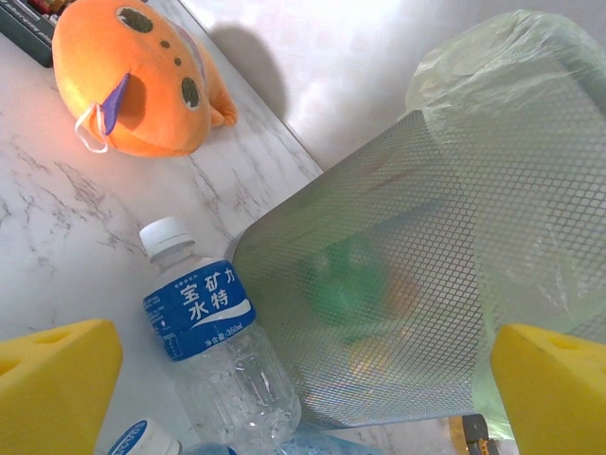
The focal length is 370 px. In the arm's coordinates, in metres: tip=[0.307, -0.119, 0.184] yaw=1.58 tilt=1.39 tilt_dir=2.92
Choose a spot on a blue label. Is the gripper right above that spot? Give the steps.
Blue label: at (204, 307)
Spot straight below the gripper: (18, 444)
Offset right in the image ≈ 0.046 m
Offset up in the image ≈ 0.075 m
Image right, in the arm's axes = (cos(yaw), sin(yaw)) = (cos(1.58), sin(1.58)) = (-0.009, 1.000)
Image up, in the arm's axes = (-sin(yaw), cos(yaw)) = (-1.000, -0.009)
Move = offset right × image right + offset up × image up = 0.046 × (-0.009, 1.000) + 0.075 × (-1.000, -0.009) = (-0.075, 0.045) m
Target = tip + move = (0.307, -0.119) + (-0.075, 0.045) = (0.232, -0.074) m
Distance to move = √((-0.075)² + 0.045²) = 0.087 m
Lined up (within 0.02 m)? 0.087 ≥ 0.02, so no
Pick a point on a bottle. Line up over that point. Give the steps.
Bottle: at (232, 384)
Spot straight below the gripper: (18, 444)
Offset right in the image ≈ 0.082 m
Offset up in the image ≈ 0.041 m
Image right, in the arm's axes = (cos(yaw), sin(yaw)) = (cos(1.58), sin(1.58)) = (-0.009, 1.000)
Image up, in the arm's axes = (-sin(yaw), cos(yaw)) = (-1.000, -0.009)
Move = offset right × image right + offset up × image up = 0.082 × (-0.009, 1.000) + 0.041 × (-1.000, -0.009) = (-0.042, 0.082) m
Target = tip + move = (0.307, -0.119) + (-0.042, 0.082) = (0.265, -0.037) m
Distance to move = √((-0.042)² + 0.082²) = 0.092 m
Lined up before moving (within 0.02 m)? 0.092 ≥ 0.02, so no
